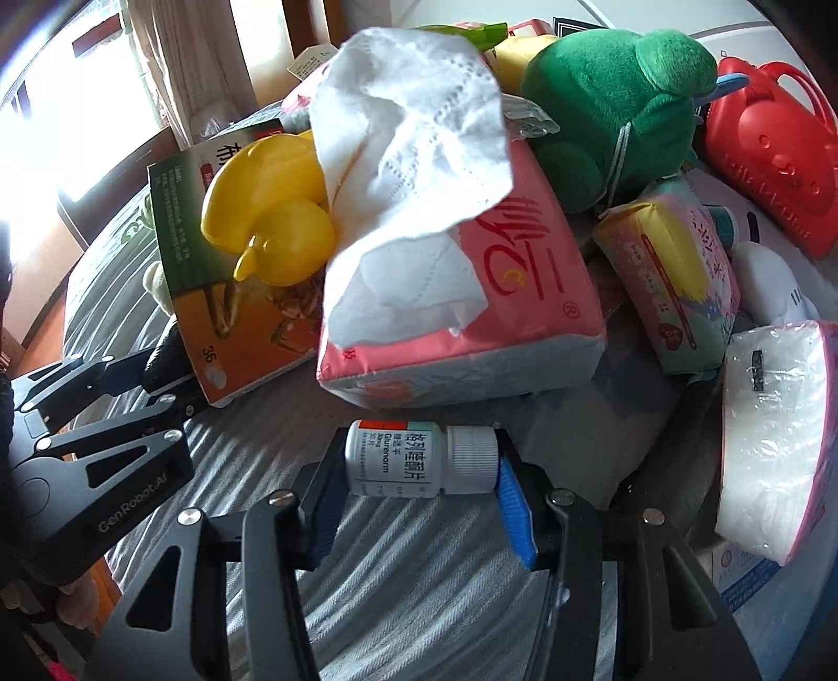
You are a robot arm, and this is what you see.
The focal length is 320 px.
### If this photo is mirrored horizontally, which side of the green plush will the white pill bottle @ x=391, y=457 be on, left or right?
right

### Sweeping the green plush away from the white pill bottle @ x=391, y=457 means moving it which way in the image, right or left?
right

